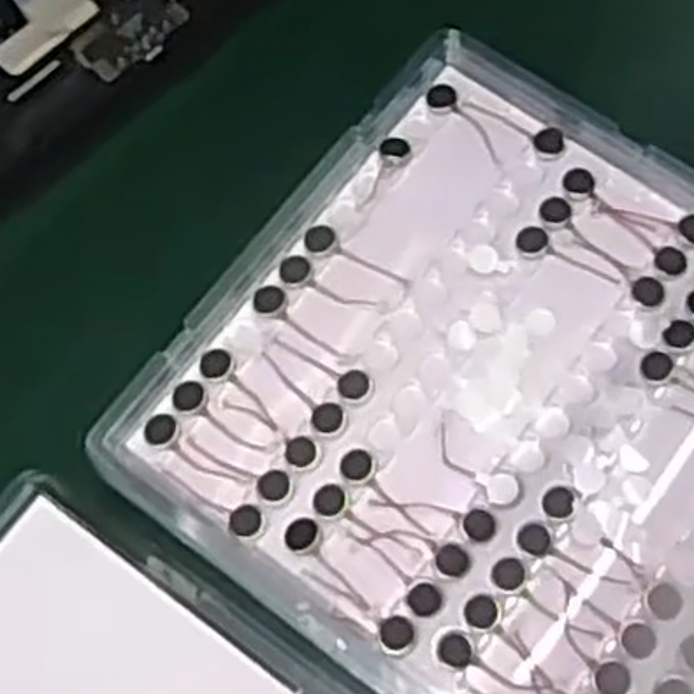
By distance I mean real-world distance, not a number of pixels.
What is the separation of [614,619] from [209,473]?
0.116 meters

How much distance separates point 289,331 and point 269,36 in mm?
125

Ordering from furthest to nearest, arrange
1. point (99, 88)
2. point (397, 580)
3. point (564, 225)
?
1. point (99, 88)
2. point (564, 225)
3. point (397, 580)

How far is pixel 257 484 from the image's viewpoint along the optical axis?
1.085ft

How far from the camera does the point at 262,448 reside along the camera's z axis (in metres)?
0.335

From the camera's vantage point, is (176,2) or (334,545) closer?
(334,545)

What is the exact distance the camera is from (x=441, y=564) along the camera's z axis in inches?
12.50

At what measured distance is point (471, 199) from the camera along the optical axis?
35.6cm

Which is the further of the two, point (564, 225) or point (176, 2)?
point (176, 2)

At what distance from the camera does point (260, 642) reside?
33.5 centimetres

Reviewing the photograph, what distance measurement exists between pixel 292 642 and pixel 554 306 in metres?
0.119

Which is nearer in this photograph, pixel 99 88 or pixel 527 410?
pixel 527 410

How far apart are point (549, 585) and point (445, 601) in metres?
0.028

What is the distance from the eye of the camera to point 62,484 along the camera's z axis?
0.364 metres

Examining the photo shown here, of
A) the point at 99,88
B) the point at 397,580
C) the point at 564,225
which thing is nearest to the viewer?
the point at 397,580

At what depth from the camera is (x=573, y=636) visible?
0.308 metres

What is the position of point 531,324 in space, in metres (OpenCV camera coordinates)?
(0.053, -0.007, 0.340)

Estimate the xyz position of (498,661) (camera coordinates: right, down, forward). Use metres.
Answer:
(0.039, 0.081, 0.308)

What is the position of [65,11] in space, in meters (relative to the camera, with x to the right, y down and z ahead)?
(-0.096, -0.115, 0.420)

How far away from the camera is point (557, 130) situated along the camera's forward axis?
1.184ft

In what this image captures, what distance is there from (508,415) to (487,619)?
0.056 meters

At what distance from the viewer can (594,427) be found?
0.328 metres

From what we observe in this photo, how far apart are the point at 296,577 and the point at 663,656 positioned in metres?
0.099
